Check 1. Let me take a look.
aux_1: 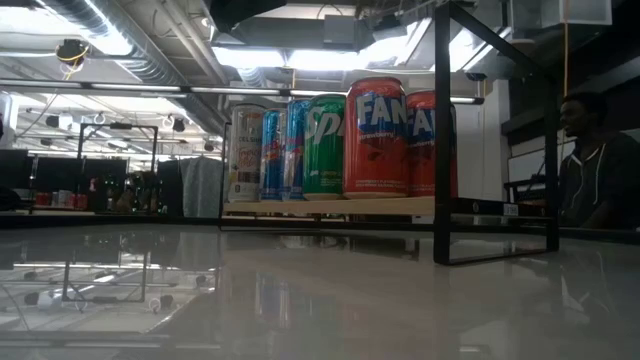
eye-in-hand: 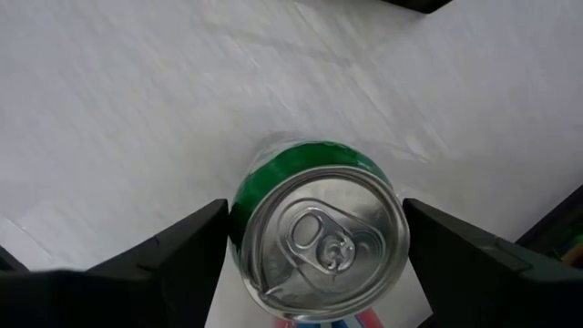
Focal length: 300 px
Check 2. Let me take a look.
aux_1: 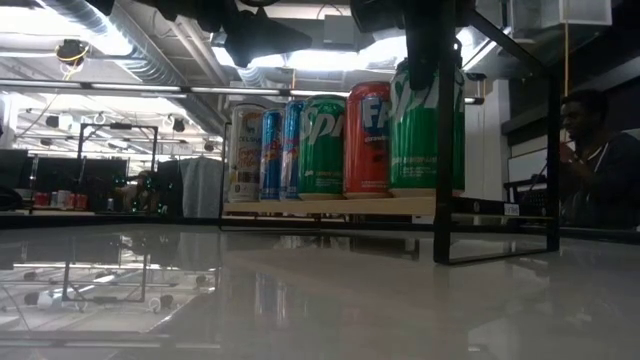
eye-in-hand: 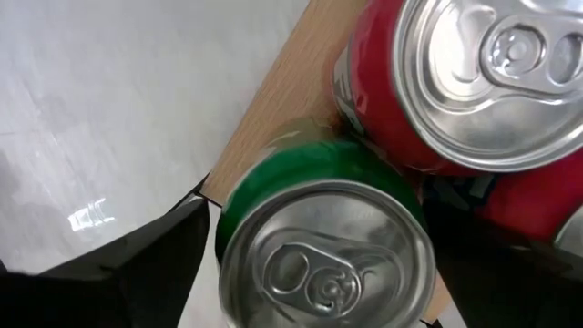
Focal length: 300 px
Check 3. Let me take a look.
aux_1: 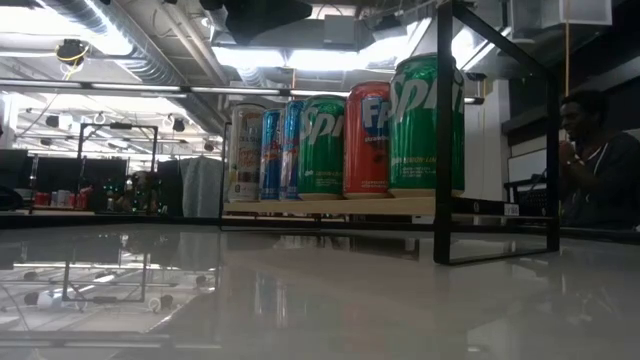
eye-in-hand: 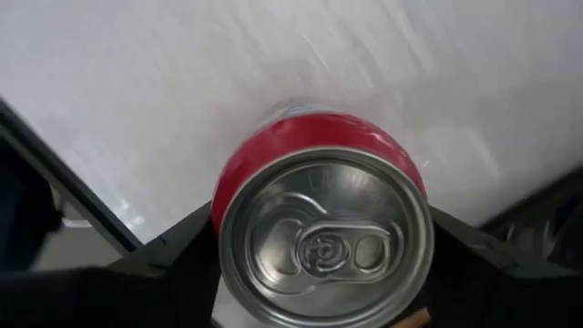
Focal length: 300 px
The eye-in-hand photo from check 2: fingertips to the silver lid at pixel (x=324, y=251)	3 cm
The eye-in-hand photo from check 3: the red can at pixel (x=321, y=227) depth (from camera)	8 cm
